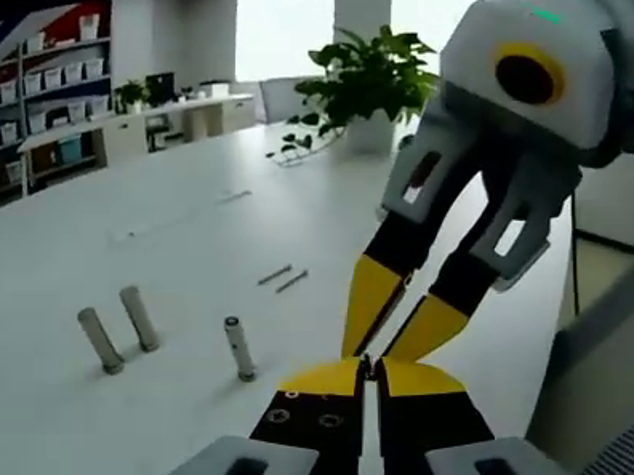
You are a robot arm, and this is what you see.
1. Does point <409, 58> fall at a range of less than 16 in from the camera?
No.
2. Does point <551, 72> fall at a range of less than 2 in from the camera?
No.
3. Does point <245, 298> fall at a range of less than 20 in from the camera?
Yes.
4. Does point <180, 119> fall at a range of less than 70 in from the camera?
No.
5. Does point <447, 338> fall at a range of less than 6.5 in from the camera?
Yes.
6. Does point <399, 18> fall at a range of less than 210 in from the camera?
Yes.
